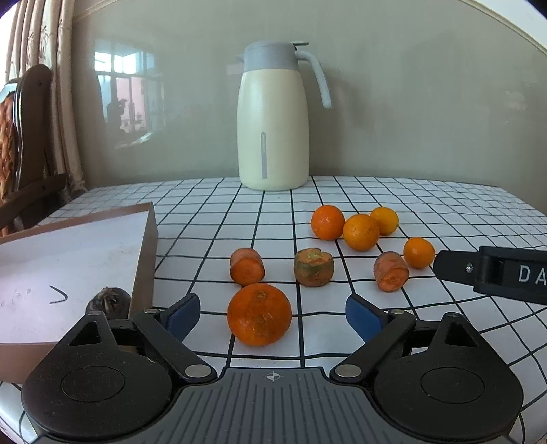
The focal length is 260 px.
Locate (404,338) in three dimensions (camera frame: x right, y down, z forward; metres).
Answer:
(0.046, 0.036, 0.077)

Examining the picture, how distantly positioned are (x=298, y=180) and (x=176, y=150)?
0.314 m

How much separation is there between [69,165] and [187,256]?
23.03 inches

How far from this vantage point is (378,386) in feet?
0.171

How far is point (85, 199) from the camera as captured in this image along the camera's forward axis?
0.483 metres

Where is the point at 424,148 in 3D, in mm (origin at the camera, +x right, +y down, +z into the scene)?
(367, -212, 520)

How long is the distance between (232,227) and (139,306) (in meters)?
0.187

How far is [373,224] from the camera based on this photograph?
0.251 m

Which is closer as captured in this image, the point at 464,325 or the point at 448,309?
the point at 464,325

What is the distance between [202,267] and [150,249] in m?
0.058

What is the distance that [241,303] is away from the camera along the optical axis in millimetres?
155

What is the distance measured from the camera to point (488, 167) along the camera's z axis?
51.7 centimetres

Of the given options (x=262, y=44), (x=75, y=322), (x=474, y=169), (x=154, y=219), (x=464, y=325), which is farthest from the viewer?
(x=474, y=169)

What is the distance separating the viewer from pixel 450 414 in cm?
3.7

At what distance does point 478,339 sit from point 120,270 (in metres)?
0.291

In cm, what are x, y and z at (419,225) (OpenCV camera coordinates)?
(20.5, -1.5, 31.7)

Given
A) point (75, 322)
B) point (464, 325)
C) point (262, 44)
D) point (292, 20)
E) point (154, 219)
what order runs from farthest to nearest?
point (292, 20) → point (262, 44) → point (154, 219) → point (75, 322) → point (464, 325)

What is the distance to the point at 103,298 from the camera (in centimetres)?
15.4

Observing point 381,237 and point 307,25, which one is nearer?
point 381,237

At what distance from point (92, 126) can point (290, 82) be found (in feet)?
1.795

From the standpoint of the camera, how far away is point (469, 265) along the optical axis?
11.0 centimetres

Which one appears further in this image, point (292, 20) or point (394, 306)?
point (292, 20)

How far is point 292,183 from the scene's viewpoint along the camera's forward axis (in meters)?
0.447
